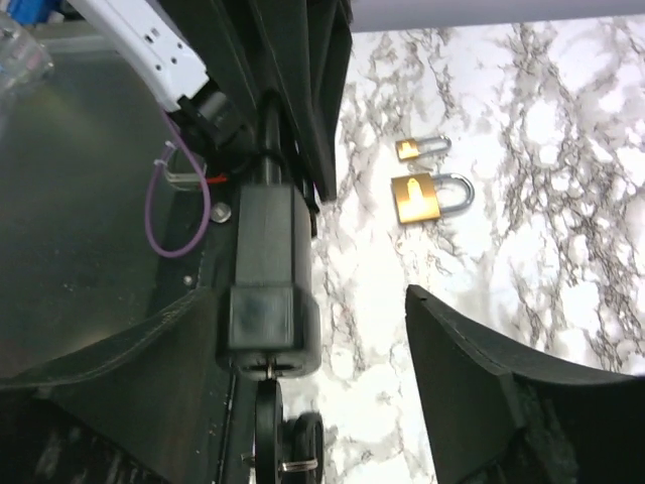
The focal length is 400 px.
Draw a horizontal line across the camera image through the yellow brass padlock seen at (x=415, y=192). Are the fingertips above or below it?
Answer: below
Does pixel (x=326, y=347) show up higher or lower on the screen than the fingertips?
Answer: lower
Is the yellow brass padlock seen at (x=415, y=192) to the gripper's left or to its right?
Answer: right
